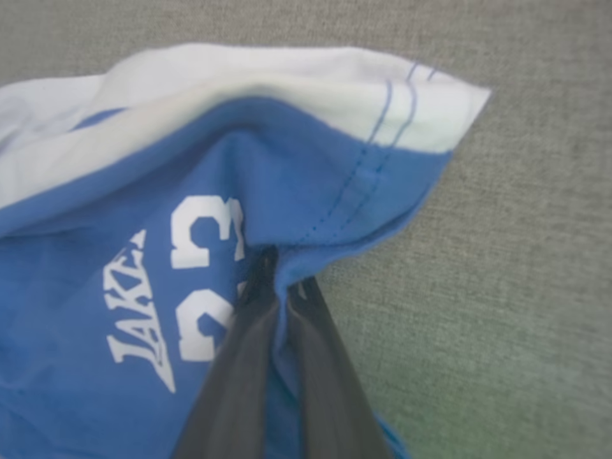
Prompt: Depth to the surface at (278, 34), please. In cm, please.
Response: Maybe 11.2cm.

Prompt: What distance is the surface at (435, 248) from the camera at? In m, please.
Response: 0.097m or so.

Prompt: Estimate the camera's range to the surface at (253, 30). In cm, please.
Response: Maybe 11.5cm.

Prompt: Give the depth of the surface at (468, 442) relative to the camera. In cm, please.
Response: About 9.3cm from the camera.

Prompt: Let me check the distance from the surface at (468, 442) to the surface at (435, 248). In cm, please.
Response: I'd say 5.5cm.

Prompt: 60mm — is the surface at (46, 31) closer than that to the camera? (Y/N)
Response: N

